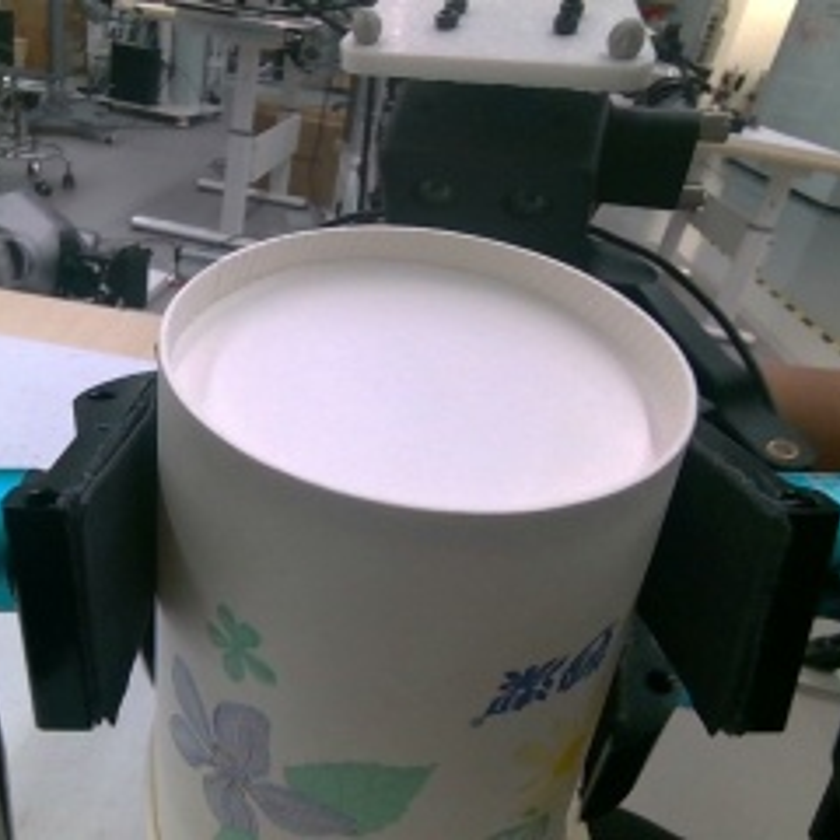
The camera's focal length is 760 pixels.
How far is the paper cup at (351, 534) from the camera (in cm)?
7.0
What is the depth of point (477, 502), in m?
0.062
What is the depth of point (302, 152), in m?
3.125
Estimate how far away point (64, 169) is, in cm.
312.5
